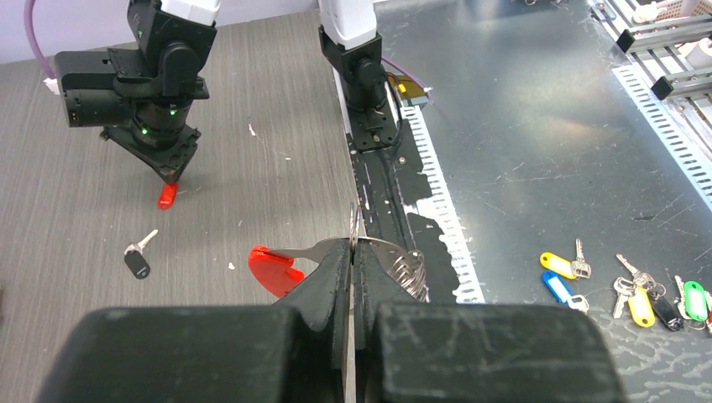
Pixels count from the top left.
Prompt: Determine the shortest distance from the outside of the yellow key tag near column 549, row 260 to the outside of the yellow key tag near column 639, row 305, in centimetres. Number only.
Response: 6.2

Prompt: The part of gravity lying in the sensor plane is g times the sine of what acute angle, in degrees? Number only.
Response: 27

